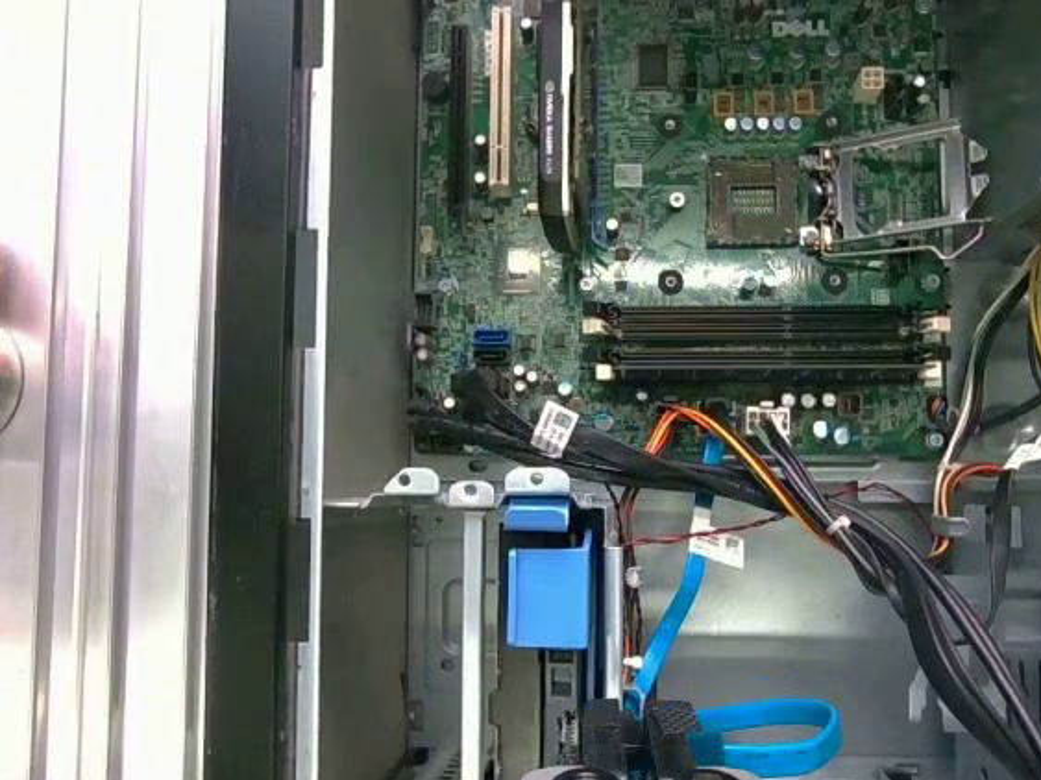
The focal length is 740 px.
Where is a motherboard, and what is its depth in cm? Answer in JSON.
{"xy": [685, 198], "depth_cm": 34.0}
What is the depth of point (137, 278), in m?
0.375
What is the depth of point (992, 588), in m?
0.257
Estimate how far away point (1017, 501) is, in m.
0.266
